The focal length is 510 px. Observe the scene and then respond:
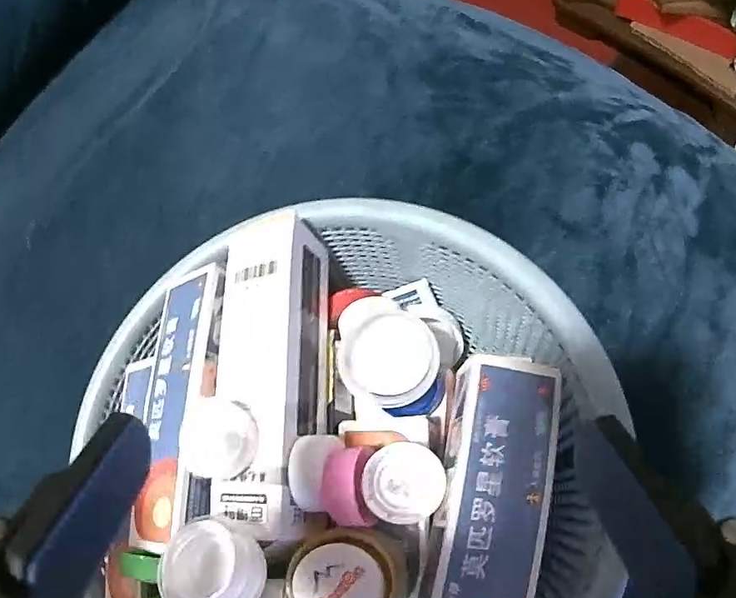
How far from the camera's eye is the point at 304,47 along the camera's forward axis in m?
0.379

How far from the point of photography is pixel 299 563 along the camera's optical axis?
0.158 meters

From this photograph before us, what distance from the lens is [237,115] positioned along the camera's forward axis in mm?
372

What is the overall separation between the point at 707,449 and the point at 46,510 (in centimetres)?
25.3

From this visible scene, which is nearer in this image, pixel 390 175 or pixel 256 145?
pixel 390 175

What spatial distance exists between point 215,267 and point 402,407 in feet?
0.330

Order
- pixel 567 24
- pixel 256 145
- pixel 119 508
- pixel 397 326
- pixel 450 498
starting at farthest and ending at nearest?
pixel 567 24 → pixel 256 145 → pixel 397 326 → pixel 450 498 → pixel 119 508

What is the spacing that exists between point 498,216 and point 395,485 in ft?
0.536

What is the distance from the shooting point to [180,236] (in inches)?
13.58

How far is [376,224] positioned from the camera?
21.7 centimetres

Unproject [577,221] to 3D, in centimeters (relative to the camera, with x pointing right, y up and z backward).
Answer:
(11.3, 4.1, -25.8)

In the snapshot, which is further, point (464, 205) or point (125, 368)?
point (464, 205)

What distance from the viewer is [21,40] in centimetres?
43.9

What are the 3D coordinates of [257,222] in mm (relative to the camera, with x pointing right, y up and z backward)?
(-48, 33, -220)

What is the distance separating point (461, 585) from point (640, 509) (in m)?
0.090

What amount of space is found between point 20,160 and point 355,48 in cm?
39.6

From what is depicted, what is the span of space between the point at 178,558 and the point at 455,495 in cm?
9.7

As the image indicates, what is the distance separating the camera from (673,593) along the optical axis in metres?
0.063

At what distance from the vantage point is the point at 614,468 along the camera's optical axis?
9.1 centimetres

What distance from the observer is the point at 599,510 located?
0.308 feet

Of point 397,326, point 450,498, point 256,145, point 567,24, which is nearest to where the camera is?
point 450,498

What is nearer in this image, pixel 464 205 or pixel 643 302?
pixel 643 302

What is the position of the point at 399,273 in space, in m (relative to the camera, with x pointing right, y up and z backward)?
(0.015, 0.012, -0.243)
